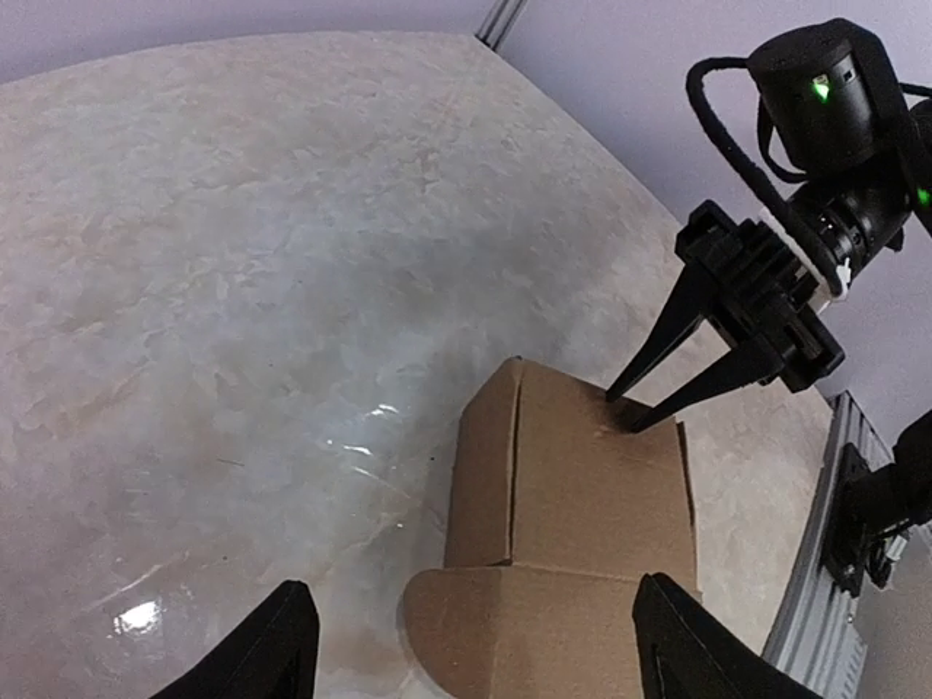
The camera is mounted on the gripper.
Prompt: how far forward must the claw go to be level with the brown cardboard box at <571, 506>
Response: 9.7 centimeters

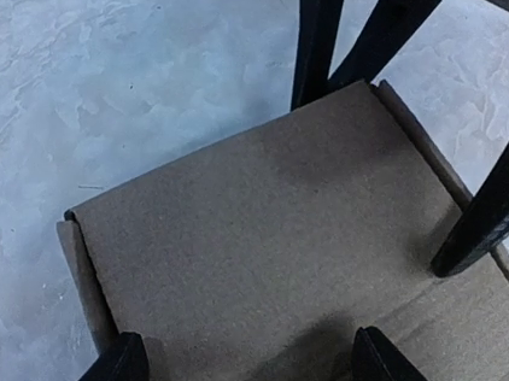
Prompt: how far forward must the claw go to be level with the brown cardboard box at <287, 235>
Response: 2.7 centimeters

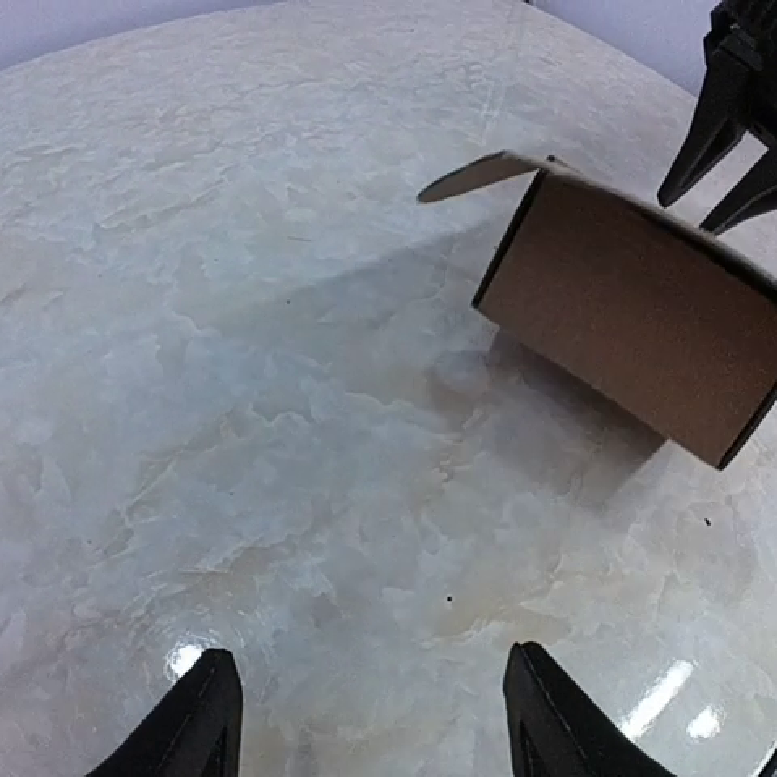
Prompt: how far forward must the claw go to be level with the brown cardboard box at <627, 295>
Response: 11.4 centimeters

